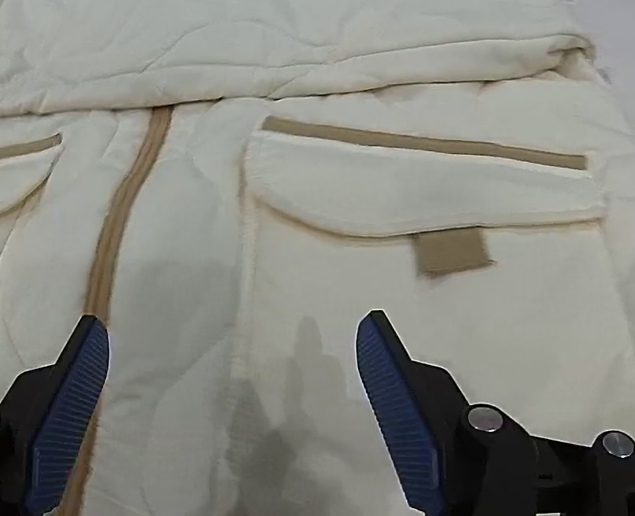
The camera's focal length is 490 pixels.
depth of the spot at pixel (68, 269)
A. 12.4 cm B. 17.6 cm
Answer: B. 17.6 cm
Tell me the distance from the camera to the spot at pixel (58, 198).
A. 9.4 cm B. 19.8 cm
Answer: B. 19.8 cm
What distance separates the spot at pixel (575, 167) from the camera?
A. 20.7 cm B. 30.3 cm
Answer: A. 20.7 cm
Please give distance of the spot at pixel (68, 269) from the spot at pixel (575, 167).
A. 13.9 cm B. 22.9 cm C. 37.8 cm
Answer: B. 22.9 cm
